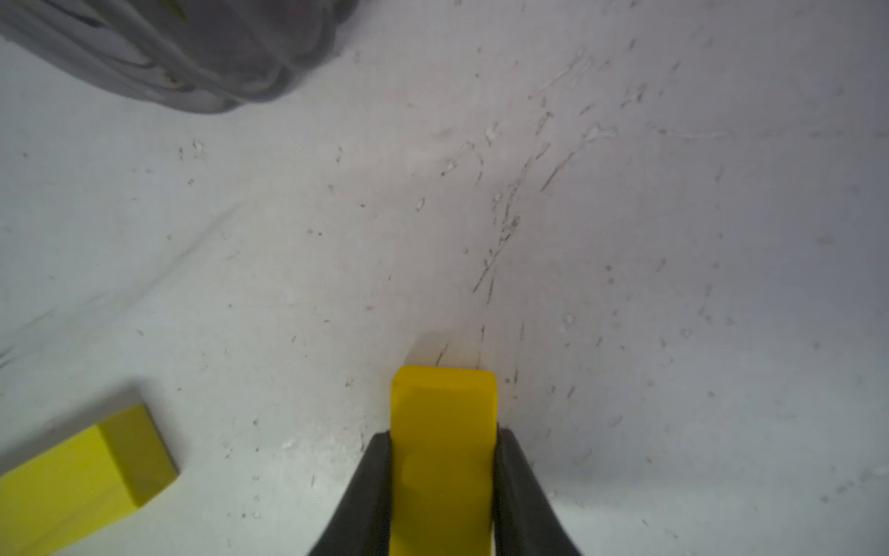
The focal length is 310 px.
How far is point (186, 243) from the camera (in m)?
0.105
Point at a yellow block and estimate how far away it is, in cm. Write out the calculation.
Location: (442, 433)
Endpoints: (392, 461), (492, 461)
Apparent size = 492 - 392 = 100 px
True size ≈ 2.7 cm
Depth = focal length · true size / apparent size = 310 · 2.7 / 100 = 8.4 cm
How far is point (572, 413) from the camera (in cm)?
9.8
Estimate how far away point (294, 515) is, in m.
0.107
